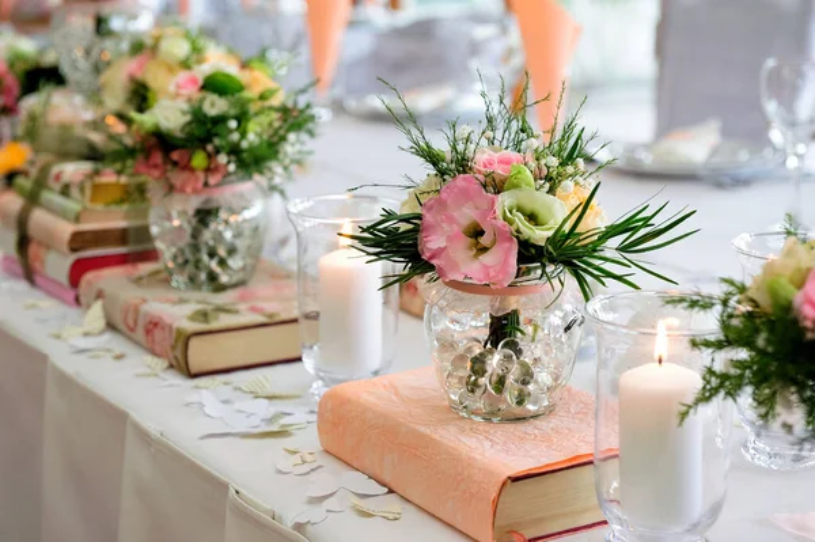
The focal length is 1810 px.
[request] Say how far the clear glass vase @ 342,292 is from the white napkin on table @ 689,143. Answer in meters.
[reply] 0.790 m
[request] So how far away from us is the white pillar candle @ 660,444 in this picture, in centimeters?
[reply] 125.1 cm
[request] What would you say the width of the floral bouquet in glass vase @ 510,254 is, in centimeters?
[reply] 24.9 cm
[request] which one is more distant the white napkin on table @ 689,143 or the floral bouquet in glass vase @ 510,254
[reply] the white napkin on table
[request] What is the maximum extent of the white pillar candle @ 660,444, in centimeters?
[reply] 14.1 cm
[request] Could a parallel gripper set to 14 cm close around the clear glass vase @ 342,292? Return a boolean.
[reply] true
